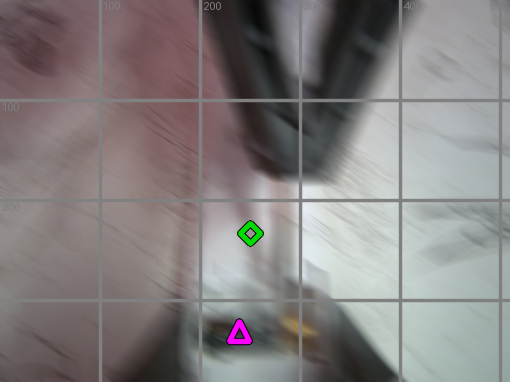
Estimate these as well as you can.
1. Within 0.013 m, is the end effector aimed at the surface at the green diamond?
Nope.
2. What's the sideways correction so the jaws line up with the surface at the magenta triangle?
Left 0.007 m.
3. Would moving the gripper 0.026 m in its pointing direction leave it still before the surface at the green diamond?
Nope.
